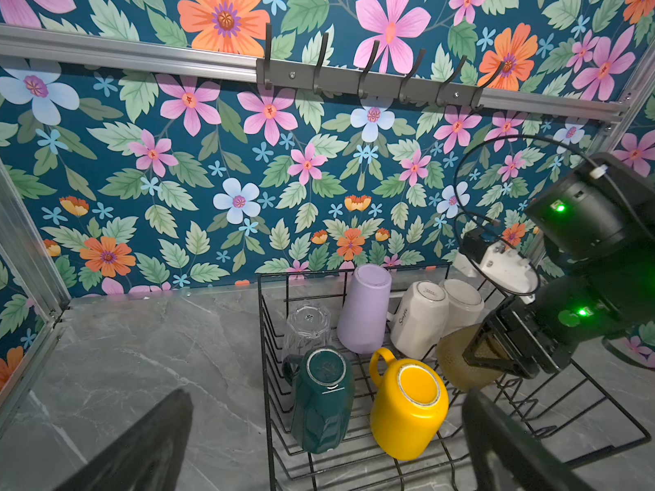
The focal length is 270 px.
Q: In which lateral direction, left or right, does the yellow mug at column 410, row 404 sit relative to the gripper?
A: Right.
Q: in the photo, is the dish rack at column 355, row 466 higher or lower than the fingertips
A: In the photo, the dish rack at column 355, row 466 appears lower than the fingertips.
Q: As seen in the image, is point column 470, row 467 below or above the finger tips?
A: In the image, point column 470, row 467 is below the finger tips.
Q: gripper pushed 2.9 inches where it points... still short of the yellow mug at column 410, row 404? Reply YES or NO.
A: YES.
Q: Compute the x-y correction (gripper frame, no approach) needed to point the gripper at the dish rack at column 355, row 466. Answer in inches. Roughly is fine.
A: 1 inch right, then 13 inches down.
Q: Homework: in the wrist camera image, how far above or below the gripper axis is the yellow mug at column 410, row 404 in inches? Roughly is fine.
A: 8 inches down.
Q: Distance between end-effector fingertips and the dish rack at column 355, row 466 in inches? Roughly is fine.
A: 14 inches.
